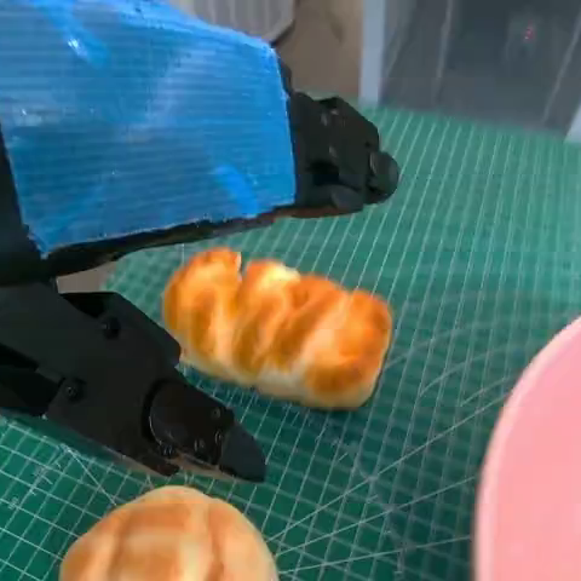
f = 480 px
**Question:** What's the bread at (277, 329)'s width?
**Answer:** Approx. 6 cm.

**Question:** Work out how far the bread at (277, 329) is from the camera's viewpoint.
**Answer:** Approx. 21 cm.

